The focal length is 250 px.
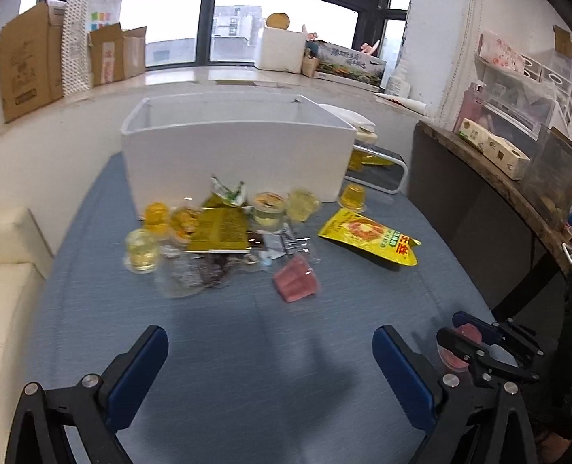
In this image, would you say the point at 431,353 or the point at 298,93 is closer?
the point at 431,353

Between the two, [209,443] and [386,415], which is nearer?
[209,443]

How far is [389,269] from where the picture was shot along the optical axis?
0.286 metres

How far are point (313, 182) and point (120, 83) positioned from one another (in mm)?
653

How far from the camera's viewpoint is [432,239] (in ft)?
1.171

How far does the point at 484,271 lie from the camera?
97.8cm

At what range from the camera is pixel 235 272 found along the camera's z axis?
24.6 centimetres

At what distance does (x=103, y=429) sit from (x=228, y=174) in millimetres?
277

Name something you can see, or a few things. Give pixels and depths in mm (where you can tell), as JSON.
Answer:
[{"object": "cup", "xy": [454, 359]}, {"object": "white box", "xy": [235, 157], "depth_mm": 273}, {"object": "dark shelf", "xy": [479, 186], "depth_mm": 936}, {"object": "yellow snack bag", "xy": [369, 236], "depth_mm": 298}]

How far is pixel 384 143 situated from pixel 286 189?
52.7 cm

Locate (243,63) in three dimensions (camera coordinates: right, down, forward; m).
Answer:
(-0.168, -0.737, 0.890)

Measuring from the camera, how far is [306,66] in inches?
30.18

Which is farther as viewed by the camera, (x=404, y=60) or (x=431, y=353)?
(x=404, y=60)

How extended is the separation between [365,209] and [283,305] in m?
0.223

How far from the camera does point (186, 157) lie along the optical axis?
0.250 m

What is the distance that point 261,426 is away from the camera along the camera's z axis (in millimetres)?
140

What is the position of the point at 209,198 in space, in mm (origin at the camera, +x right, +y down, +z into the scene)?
(-91, -42, 287)

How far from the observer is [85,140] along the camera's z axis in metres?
0.429
